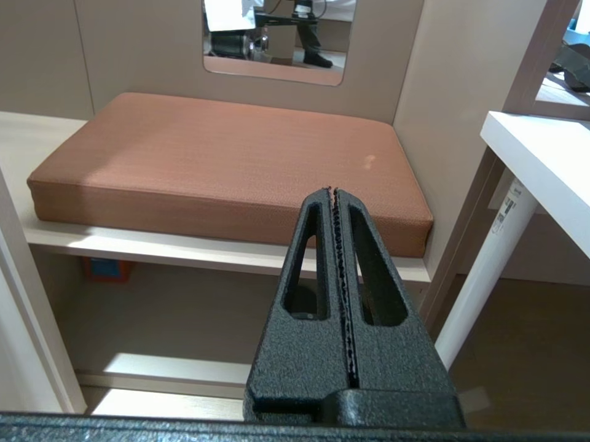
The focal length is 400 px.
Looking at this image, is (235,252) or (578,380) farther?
(578,380)

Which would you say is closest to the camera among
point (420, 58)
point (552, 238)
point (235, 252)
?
point (235, 252)

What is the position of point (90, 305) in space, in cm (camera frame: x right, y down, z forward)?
(-51.0, 21.1, 97.1)

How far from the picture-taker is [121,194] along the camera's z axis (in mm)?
647

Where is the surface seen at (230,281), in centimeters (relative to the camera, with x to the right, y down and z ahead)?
(-17.7, 16.8, 108.4)

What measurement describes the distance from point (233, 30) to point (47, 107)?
527 millimetres

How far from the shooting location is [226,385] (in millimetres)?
877

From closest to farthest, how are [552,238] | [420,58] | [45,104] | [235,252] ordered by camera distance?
[235,252], [420,58], [45,104], [552,238]

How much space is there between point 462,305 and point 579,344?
823 millimetres

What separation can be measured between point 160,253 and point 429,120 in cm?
55.4

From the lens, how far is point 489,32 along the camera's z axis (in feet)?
1.802

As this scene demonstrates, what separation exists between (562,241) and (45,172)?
4.842 feet

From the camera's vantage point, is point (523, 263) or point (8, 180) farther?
point (523, 263)

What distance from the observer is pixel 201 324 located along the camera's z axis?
3.195ft

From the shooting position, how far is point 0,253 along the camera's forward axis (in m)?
0.541

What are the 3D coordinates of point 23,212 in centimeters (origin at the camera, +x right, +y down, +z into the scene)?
(-48.4, -1.6, 69.2)

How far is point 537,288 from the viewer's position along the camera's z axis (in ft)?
4.320

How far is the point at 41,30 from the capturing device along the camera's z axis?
900 mm

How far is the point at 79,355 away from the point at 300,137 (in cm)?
68.9

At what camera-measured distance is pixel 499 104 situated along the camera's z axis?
504 mm

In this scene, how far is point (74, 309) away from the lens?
95.2cm

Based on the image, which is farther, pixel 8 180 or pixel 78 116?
pixel 78 116

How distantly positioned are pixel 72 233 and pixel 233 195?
283 mm
